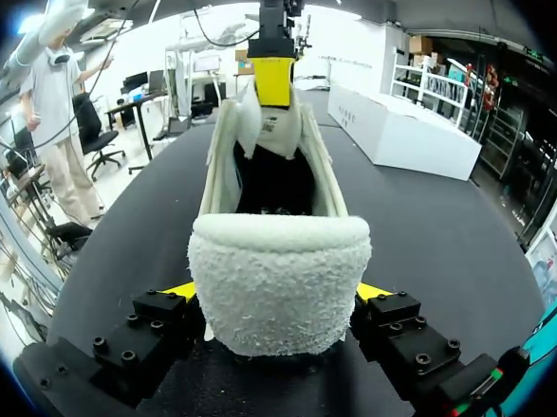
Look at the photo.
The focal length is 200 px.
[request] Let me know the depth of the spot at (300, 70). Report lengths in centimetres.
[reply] Estimated at 351.4 cm.
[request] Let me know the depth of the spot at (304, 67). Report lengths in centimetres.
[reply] Estimated at 345.9 cm.
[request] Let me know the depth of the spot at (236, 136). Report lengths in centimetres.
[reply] Estimated at 10.6 cm.
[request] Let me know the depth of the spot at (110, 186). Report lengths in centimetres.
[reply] Estimated at 155.1 cm.
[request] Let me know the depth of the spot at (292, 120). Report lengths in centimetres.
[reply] Estimated at 10.8 cm.
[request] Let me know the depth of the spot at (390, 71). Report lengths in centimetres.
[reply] Estimated at 336.1 cm.
